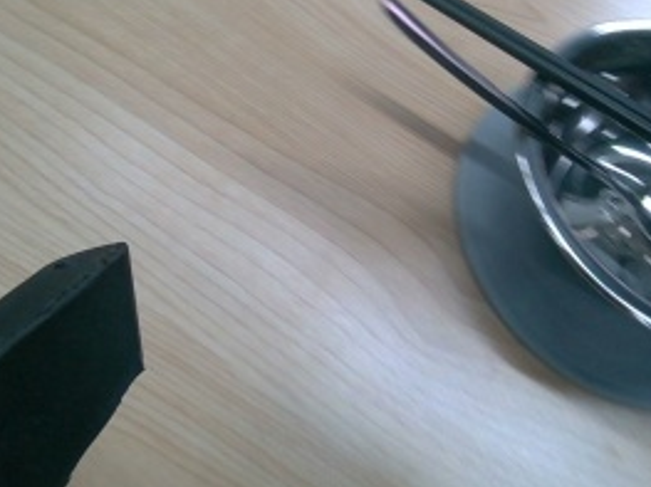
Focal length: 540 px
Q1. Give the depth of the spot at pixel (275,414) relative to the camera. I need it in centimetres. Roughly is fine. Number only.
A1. 18

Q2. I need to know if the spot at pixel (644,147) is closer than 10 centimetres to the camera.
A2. No.

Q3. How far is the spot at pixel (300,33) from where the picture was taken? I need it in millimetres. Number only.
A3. 259

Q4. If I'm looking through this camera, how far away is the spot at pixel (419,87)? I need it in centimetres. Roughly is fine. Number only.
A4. 25

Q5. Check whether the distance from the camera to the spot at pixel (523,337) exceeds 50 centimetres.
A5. No.

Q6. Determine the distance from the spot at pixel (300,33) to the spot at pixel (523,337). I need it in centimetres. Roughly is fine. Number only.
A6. 17

